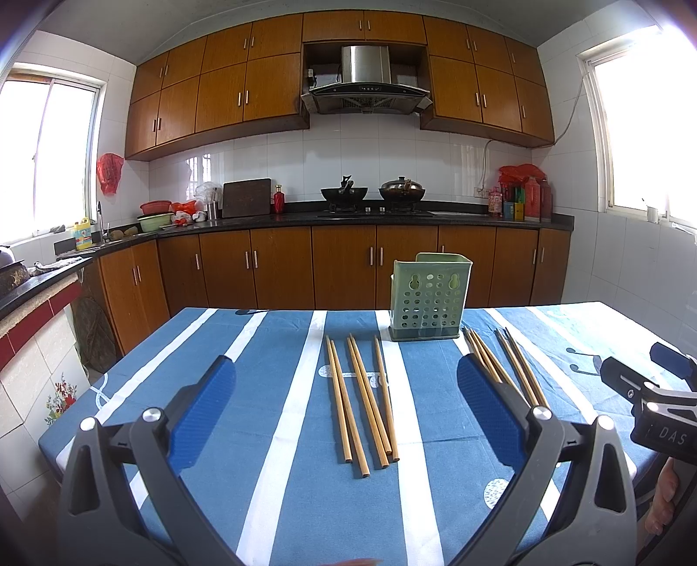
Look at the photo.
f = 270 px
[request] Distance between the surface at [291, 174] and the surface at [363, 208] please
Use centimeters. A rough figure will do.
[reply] 68 centimeters
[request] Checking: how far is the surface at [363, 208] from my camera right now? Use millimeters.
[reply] Its depth is about 1752 millimeters.
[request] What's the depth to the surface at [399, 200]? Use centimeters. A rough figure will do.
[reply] Around 167 centimeters.
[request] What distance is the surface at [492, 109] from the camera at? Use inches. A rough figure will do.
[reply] The surface at [492, 109] sits about 56 inches away.
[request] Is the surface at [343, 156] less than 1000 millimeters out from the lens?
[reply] No.
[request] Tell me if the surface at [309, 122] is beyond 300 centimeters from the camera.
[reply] No.
